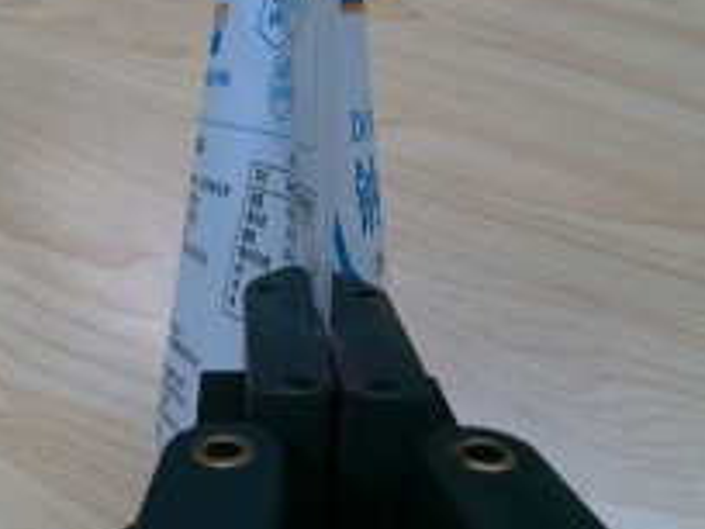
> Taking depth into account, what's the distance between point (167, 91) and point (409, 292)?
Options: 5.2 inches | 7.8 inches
5.2 inches
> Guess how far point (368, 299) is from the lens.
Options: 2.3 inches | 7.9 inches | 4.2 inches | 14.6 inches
4.2 inches
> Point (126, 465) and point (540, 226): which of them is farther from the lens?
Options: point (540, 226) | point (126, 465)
point (540, 226)
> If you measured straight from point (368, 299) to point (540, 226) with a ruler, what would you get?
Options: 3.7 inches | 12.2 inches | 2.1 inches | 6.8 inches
6.8 inches
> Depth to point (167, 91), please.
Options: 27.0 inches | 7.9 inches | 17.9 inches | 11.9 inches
11.9 inches
